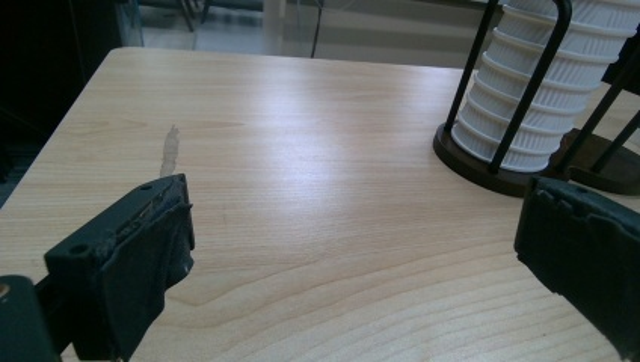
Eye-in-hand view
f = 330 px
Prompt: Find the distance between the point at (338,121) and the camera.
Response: 29.9 cm.

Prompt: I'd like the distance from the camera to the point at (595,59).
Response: 19.8 cm.

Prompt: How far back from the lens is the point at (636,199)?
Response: 26.4 cm.

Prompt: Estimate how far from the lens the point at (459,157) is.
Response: 25.4 cm.

